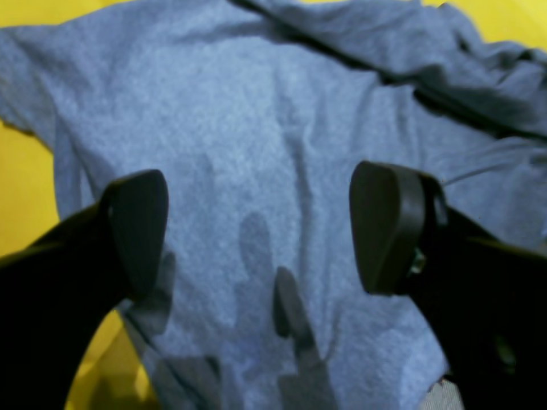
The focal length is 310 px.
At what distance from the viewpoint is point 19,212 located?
203 millimetres

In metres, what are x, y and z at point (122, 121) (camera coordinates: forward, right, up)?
(0.229, -0.113, 0.063)

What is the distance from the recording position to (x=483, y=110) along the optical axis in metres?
0.316

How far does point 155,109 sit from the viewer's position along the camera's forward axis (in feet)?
0.791

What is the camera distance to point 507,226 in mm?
291

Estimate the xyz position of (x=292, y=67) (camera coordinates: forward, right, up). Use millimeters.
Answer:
(285, 17, 126)

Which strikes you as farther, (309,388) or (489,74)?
(489,74)

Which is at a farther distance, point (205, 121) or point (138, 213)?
point (205, 121)

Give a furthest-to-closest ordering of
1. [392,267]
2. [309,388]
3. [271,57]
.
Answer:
1. [271,57]
2. [309,388]
3. [392,267]

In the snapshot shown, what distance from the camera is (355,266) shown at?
0.242m

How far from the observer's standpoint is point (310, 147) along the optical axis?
262 millimetres

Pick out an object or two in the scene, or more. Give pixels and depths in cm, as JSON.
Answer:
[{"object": "heather-grey t-shirt", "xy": [260, 131], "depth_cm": 25.8}]

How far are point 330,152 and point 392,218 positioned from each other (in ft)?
0.644

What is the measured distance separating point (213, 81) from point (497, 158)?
0.911ft

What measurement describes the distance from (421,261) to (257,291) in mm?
152

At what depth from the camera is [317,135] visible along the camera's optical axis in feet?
0.878

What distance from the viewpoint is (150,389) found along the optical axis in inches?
7.31

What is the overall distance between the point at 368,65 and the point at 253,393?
0.977 ft
